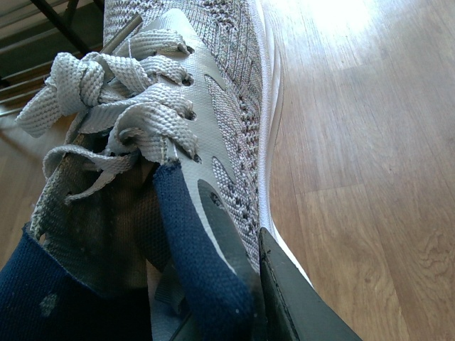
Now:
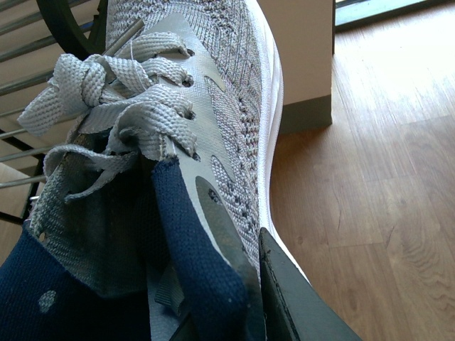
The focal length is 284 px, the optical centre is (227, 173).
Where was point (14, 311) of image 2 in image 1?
on the gripper
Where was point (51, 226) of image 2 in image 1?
on the gripper
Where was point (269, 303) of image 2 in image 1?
on the gripper
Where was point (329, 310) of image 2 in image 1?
on the gripper
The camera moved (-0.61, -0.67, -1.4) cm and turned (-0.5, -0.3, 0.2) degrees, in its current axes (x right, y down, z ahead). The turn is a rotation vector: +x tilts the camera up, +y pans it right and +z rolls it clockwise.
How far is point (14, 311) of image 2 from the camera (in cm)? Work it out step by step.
Match in image 1: it moves with the camera, so can't triangulate
Estimated depth ~ 7.7 cm
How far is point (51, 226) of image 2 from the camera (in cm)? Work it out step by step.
Match in image 1: it moves with the camera, so can't triangulate
Estimated depth ~ 8.2 cm
